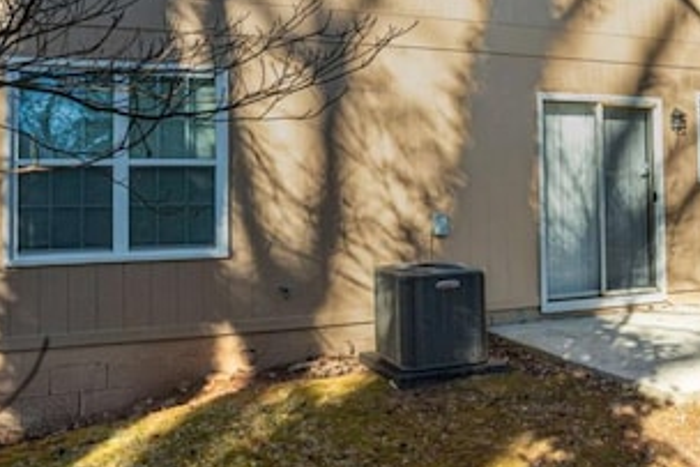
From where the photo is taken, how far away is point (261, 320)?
5859mm

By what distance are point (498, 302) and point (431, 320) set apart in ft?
4.92

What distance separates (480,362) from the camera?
5.38 metres

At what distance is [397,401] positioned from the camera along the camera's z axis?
16.3ft

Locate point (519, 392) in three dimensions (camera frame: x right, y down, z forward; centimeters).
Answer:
(110, 101, 499)

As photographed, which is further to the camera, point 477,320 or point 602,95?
point 602,95

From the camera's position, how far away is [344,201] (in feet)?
19.8

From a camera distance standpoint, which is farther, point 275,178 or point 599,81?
point 599,81

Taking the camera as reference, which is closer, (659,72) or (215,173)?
(215,173)

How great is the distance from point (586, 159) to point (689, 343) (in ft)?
6.35

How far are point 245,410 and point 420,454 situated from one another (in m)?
1.29

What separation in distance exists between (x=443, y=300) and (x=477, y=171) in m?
1.59

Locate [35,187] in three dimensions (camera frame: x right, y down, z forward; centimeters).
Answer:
(-210, -33, 536)

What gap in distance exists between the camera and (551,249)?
22.5 feet

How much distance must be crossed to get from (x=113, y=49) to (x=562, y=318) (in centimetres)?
431

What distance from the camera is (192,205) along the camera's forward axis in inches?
225

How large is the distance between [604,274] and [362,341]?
8.15 ft

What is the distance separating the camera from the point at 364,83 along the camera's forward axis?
19.8 feet

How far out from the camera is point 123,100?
17.9ft

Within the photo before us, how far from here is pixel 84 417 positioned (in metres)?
5.53

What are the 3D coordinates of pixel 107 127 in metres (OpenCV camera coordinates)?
(-1.67, -0.75, 5.43)
